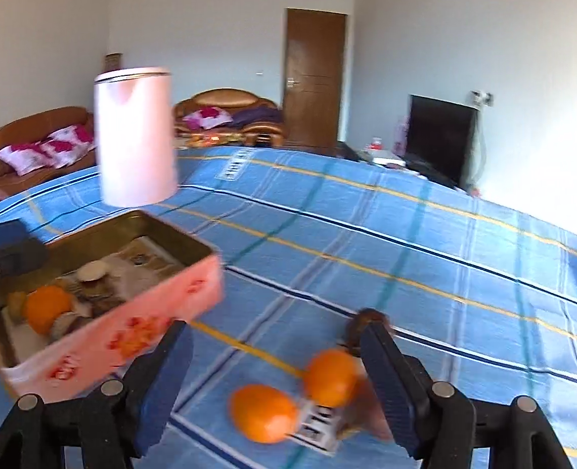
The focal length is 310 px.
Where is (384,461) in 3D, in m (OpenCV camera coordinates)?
(0.059, 0.134, 0.142)

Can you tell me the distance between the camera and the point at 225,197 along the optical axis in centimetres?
47.8

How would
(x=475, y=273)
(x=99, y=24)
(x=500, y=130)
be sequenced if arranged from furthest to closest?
(x=99, y=24) > (x=500, y=130) > (x=475, y=273)

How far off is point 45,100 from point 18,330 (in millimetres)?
3584

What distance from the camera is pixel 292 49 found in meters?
3.825

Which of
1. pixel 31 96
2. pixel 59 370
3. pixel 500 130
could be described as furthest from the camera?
pixel 31 96

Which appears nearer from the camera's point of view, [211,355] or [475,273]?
[211,355]

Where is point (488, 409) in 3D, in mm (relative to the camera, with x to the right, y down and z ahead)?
(59, 49, 65)

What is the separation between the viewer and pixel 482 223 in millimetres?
369

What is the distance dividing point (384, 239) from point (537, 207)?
1.216 meters

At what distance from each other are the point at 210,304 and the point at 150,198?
27.2 centimetres

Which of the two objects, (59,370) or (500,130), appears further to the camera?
(500,130)

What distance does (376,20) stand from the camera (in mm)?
2819

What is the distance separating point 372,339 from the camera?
104mm

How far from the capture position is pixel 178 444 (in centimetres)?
14.4

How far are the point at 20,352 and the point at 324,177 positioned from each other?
446 mm

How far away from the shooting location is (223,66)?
12.446ft

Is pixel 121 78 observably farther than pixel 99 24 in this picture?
No

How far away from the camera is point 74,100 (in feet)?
9.491

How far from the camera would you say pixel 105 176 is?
0.433 meters

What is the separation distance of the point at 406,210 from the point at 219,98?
3.725 meters

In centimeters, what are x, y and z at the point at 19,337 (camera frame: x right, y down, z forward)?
(-23.6, 8.9, 18.6)

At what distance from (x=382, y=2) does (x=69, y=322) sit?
3747mm
